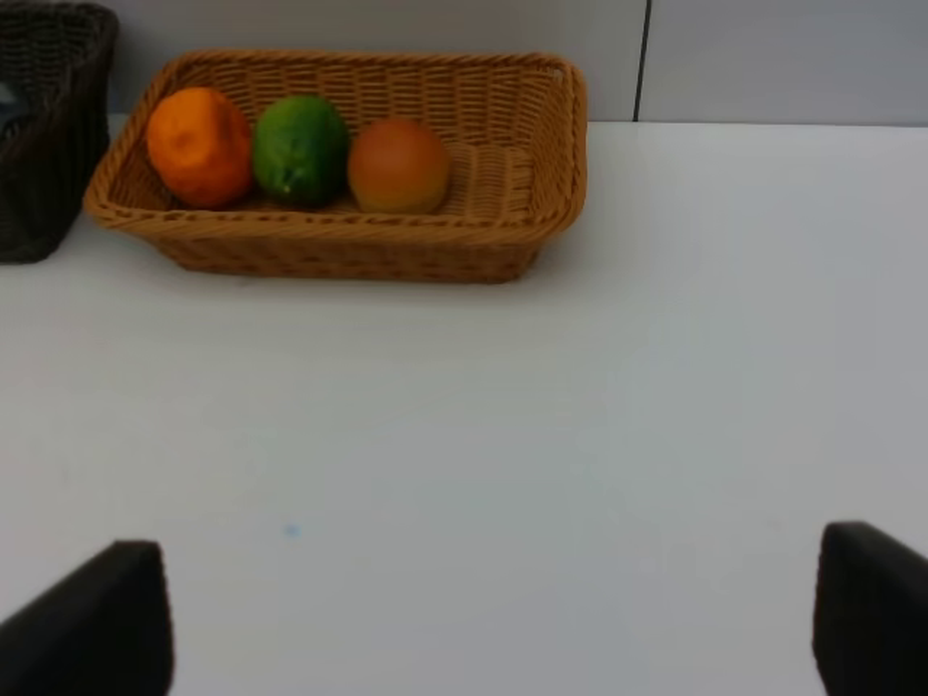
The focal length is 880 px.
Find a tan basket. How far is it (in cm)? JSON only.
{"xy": [361, 245], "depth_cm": 51.2}
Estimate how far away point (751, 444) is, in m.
0.463
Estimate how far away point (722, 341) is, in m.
0.512
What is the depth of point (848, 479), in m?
0.447
